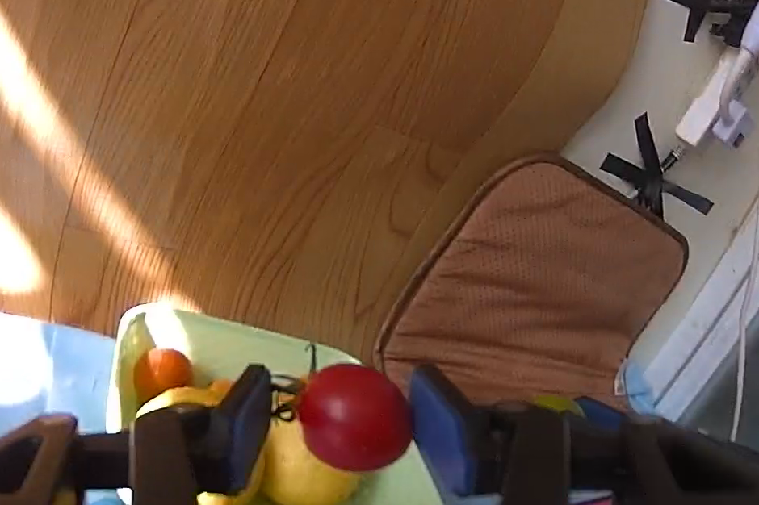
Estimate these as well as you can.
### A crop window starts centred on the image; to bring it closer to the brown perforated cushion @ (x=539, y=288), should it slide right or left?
Right.

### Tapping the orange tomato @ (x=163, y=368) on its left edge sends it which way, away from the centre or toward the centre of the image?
Toward the centre.

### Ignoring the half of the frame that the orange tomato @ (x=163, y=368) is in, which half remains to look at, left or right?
Right.

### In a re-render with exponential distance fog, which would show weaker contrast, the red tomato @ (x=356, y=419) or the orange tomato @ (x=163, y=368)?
The orange tomato.

